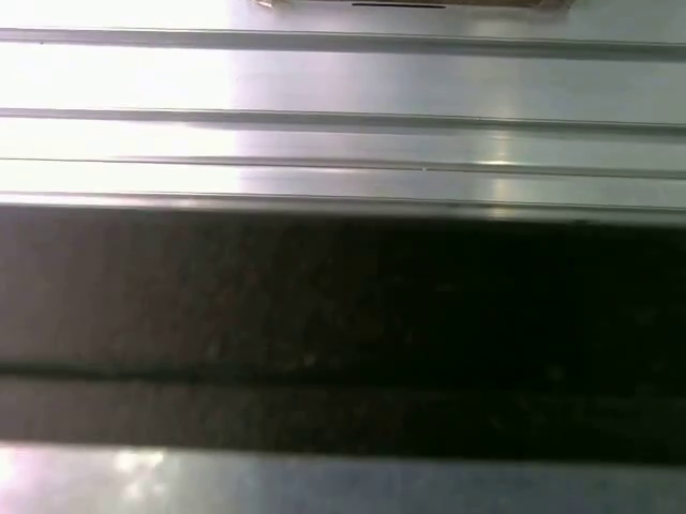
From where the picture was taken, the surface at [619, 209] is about 20.2 centimetres away.
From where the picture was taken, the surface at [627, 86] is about 19.8 centimetres away.
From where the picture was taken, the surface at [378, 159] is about 20.2 centimetres away.
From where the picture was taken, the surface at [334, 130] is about 20.1 centimetres away.
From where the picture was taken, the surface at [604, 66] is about 19.9 centimetres away.
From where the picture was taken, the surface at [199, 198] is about 20.5 centimetres away.
